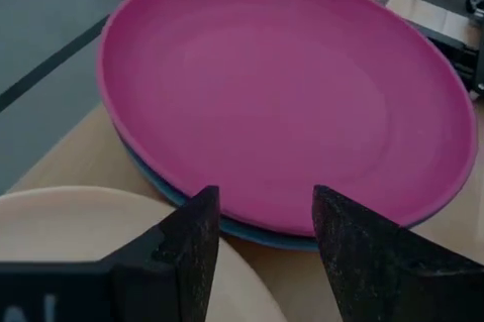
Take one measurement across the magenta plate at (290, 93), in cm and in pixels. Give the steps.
Actual size ≈ 17.7 cm
Edges: (116, 12), (447, 201)
Size in the image = sqrt((447 - 116)^2 + (201 - 12)^2) = 381 px
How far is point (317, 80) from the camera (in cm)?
20.1
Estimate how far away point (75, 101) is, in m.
1.356
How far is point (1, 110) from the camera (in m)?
1.297
